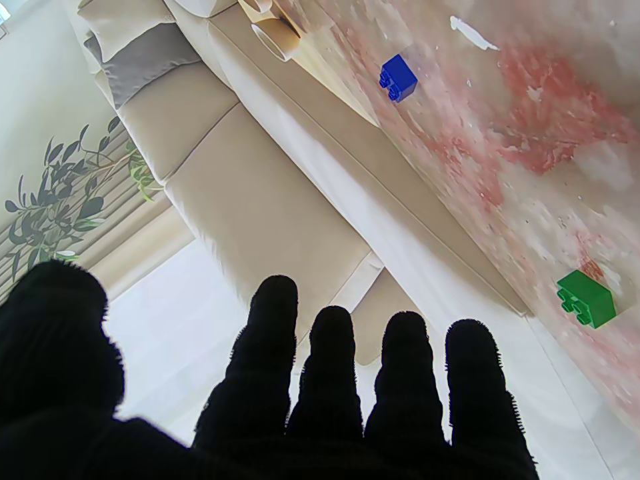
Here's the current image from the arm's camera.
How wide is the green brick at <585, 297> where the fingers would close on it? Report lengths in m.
0.030 m
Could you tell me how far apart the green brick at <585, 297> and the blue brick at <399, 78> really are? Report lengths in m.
0.244 m
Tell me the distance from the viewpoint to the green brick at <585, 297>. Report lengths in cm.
27.9 cm
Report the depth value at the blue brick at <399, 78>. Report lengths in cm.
34.4 cm
